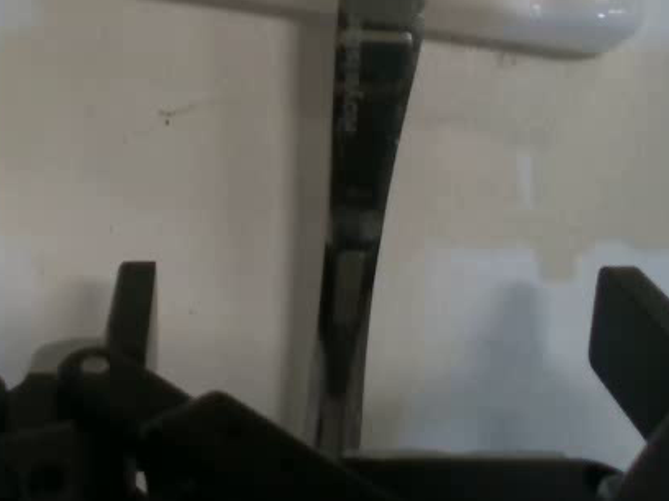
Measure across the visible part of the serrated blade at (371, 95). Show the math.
Actual size ≈ 1.5 cm
Endpoints: (334, 92), (408, 99)
Apparent size = √((408 − 334)² + (99 − 92)²) = 74 px
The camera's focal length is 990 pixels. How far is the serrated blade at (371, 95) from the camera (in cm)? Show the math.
Distance from the camera = focal length × actual size ÷ apparent size = 990 × 1.5 ÷ 74 = 20.1 cm
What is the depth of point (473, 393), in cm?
20.7
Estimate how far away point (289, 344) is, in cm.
20.7
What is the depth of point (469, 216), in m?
0.210
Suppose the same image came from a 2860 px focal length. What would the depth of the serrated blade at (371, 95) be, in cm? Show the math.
Distance from the camera = focal length × actual size ÷ apparent size = 2860 × 1.5 ÷ 74 = 58.0 cm
